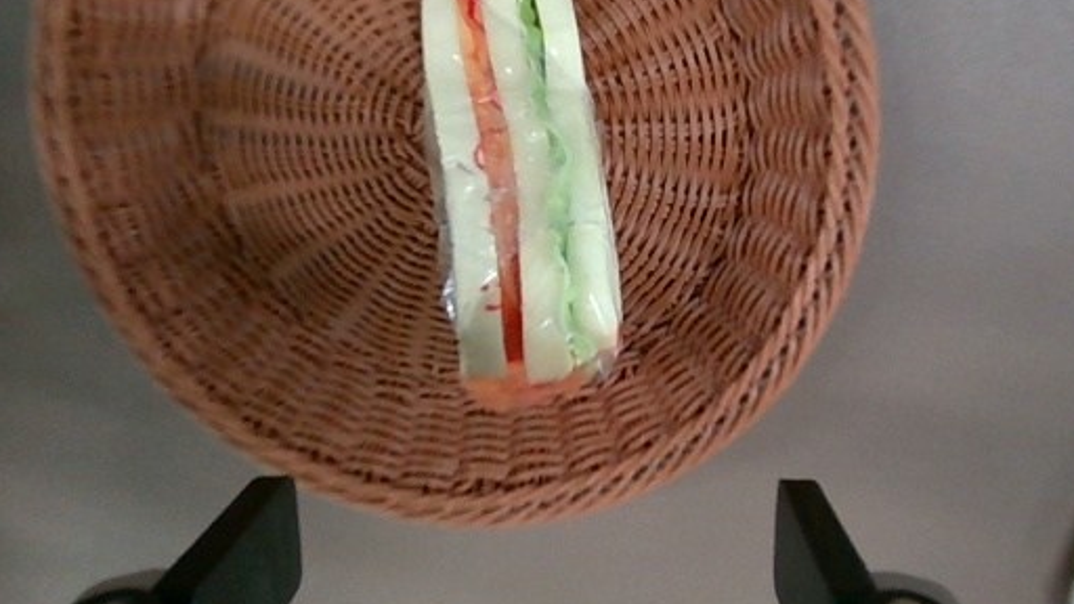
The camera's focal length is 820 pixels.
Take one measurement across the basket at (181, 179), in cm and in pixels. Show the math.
Physical size ≈ 28.7 cm
Opposite edges: (36, 121), (877, 121)
Size in pixels = 877 - 36 = 841 px
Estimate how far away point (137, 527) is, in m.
0.388
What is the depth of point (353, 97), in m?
0.316
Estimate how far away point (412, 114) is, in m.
0.316
